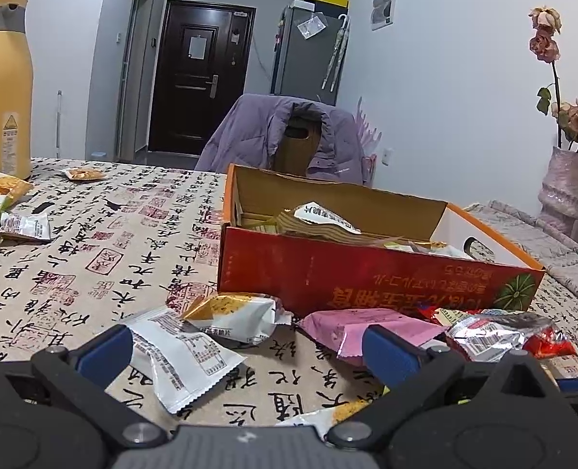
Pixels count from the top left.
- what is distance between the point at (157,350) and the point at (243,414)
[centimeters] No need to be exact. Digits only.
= 6
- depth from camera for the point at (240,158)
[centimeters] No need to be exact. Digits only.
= 120
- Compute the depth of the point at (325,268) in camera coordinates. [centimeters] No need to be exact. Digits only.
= 27
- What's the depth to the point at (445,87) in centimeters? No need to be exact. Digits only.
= 143
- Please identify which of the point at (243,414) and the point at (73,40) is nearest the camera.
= point at (243,414)
